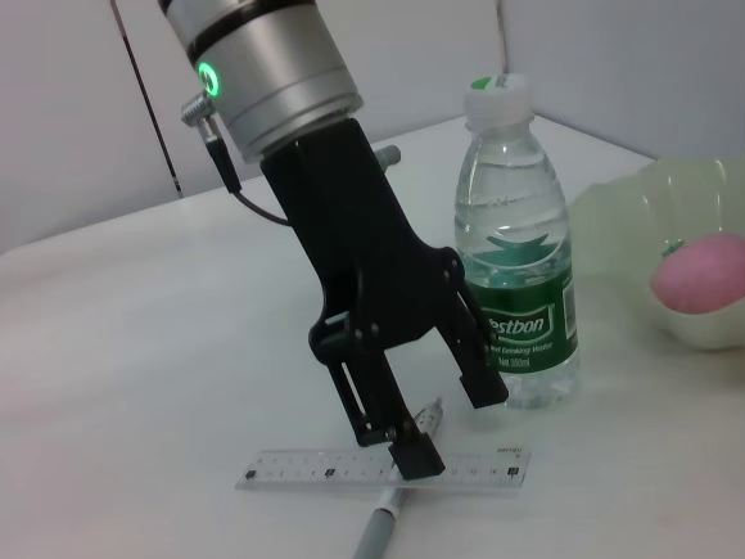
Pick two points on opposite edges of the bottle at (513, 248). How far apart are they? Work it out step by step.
Physical span ≈ 18.0 cm
Edges: (497, 76), (528, 407)
Span in pixels = sqrt((528 - 497)^2 + (407 - 76)^2) = 332 px
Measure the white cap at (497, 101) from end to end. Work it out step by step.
Physical span ≈ 3.1 cm
Edges: (465, 108), (530, 94)
Span in pixels = sqrt((530 - 465)^2 + (108 - 94)^2) = 66 px
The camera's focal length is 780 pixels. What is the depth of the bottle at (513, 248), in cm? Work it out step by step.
Distance = focal length * physical span / span in pixels = 780 * 18.0 / 332 = 42.3 cm
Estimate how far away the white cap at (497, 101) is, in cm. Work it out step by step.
Distance = focal length * physical span / span in pixels = 780 * 3.1 / 66 = 36.6 cm
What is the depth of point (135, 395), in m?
0.53
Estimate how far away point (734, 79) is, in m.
0.60
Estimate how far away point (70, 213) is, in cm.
84.4
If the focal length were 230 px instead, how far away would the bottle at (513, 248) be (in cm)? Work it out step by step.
Distance = focal length * physical span / span in pixels = 230 * 18.0 / 332 = 12.5 cm
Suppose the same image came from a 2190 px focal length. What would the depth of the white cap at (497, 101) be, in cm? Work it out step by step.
Distance = focal length * physical span / span in pixels = 2190 * 3.1 / 66 = 102.9 cm
